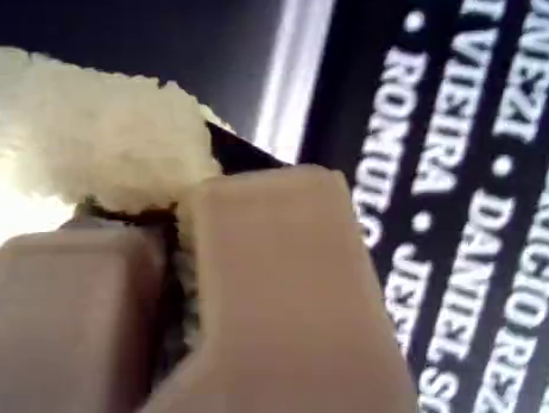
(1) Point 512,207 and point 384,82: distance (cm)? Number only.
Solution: 13.1
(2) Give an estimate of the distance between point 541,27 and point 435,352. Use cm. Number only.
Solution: 25.0
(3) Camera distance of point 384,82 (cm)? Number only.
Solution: 46.3
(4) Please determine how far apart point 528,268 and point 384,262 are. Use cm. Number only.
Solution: 10.5
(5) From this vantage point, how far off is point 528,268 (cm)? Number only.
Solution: 44.1
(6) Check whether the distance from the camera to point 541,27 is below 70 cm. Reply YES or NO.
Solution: YES
